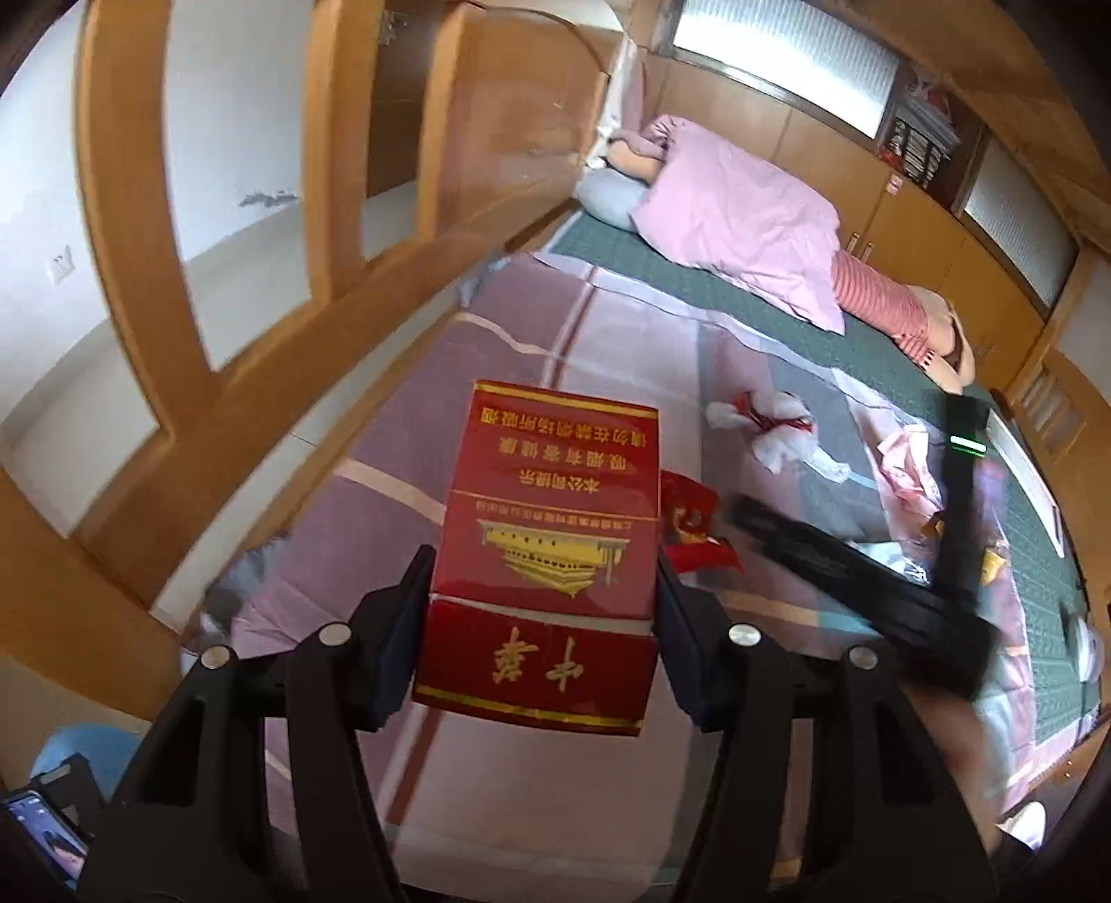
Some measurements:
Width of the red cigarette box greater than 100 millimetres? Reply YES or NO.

NO

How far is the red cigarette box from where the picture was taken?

Maybe 94 millimetres.

